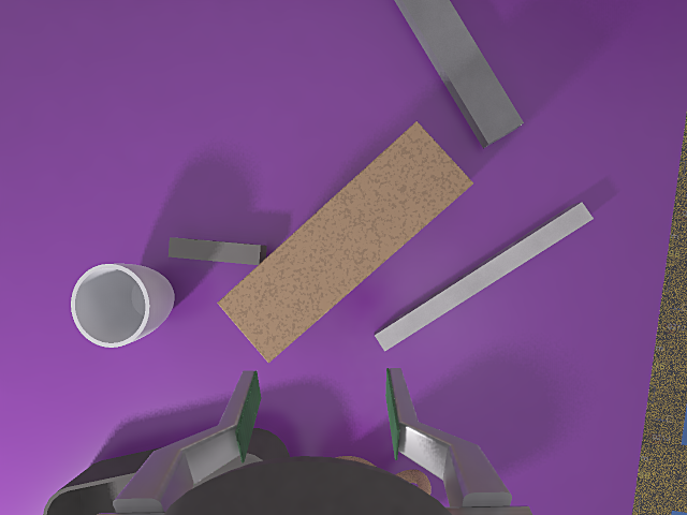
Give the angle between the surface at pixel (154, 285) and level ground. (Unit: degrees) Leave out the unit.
87
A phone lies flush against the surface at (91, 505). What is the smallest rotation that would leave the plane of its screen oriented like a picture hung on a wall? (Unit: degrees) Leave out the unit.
90
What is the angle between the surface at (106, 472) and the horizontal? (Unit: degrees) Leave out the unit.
90
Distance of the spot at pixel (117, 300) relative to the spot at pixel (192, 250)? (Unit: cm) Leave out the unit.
8.9
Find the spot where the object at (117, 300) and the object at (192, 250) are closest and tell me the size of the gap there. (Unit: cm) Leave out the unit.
1.7
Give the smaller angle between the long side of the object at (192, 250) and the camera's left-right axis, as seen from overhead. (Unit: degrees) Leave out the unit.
5
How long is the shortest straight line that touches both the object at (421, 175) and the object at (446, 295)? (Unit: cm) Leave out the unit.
4.6
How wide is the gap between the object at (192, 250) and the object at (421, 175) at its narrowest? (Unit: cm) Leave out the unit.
0.9
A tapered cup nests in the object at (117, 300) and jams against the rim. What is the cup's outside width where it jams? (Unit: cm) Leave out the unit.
6.2
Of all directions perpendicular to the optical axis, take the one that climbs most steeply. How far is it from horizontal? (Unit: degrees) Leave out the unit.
5
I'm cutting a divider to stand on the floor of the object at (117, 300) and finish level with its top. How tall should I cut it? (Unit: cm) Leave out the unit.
5.3
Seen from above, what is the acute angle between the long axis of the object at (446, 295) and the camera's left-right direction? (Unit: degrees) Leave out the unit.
34
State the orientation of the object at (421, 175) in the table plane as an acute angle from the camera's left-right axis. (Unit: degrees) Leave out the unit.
42
